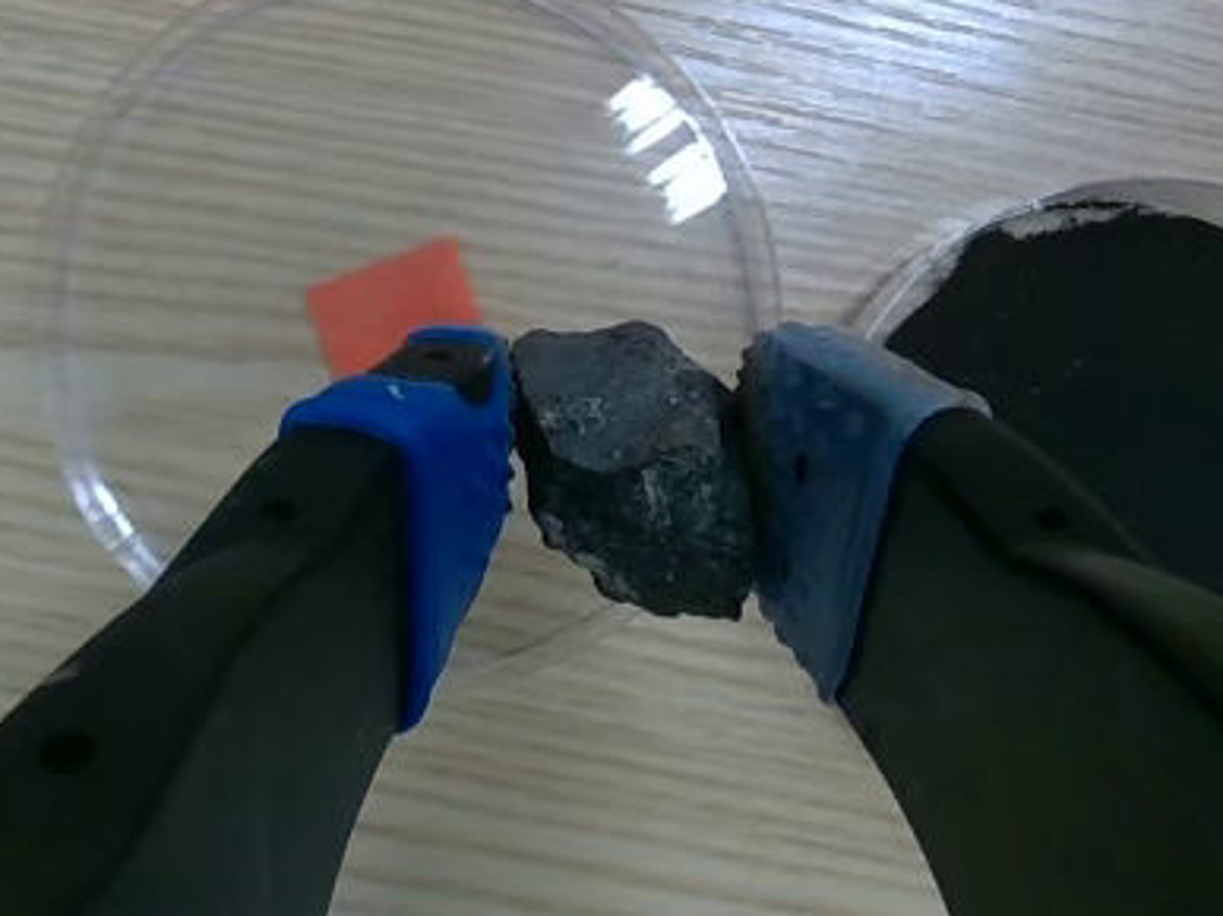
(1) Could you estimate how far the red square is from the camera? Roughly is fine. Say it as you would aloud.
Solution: seventeen centimetres
